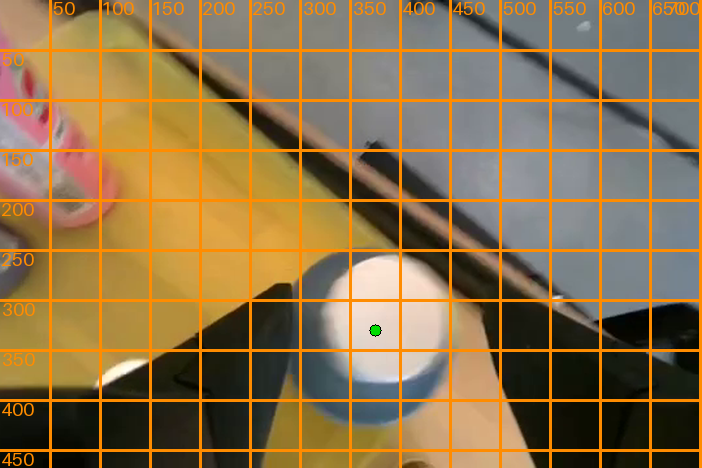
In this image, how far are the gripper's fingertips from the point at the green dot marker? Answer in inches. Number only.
0.5
